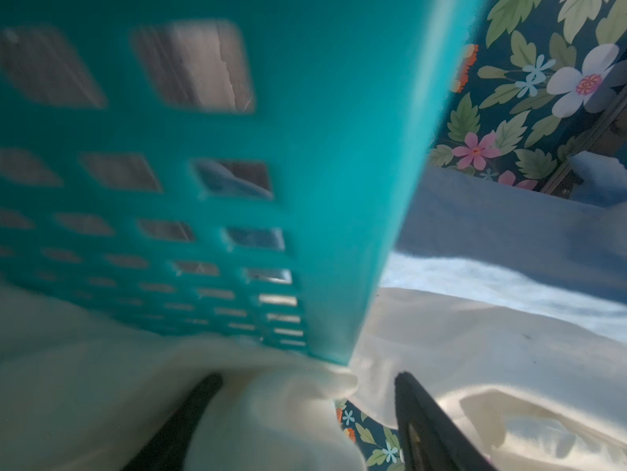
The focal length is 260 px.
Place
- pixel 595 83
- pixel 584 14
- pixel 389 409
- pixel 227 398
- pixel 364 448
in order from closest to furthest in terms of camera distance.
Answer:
1. pixel 227 398
2. pixel 389 409
3. pixel 584 14
4. pixel 595 83
5. pixel 364 448

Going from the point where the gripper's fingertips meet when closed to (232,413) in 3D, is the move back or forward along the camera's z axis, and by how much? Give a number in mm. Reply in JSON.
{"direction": "back", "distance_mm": 20}

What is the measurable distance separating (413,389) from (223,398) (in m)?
0.059

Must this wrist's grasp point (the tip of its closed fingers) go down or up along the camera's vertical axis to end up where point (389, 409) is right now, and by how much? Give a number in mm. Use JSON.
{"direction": "down", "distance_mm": 110}

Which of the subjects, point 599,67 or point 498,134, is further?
point 498,134

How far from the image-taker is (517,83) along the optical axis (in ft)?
1.242

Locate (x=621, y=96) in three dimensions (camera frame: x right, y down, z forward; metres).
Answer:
(0.401, -0.169, 0.342)

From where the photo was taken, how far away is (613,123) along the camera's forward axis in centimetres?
35.6

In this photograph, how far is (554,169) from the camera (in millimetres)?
435

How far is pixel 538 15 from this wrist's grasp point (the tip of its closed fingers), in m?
0.476

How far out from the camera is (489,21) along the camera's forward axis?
349 millimetres

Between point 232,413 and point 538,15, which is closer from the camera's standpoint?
point 232,413

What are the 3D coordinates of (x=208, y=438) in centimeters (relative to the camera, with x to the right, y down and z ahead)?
(-2.9, 5.3, 7.3)

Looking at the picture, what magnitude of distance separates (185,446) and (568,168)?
579 mm

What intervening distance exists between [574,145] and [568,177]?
0.045 meters

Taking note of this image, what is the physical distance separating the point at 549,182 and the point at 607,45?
18.6cm

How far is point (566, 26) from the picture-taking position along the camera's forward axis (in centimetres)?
32.5

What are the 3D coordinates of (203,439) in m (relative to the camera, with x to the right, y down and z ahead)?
(-0.031, 0.054, 0.074)

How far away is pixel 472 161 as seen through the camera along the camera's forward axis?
475 mm

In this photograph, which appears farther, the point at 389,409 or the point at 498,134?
the point at 498,134

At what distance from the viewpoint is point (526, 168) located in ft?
1.479

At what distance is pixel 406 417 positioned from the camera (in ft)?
0.248

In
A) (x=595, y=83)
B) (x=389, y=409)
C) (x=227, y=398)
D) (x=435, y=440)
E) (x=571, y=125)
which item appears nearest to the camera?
(x=435, y=440)

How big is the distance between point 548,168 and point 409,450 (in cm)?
53.9

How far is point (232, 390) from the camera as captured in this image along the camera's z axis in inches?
3.35

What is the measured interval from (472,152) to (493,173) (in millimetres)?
58

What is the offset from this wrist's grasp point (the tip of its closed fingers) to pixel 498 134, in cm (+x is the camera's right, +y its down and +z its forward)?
(30.4, -20.7, 33.7)
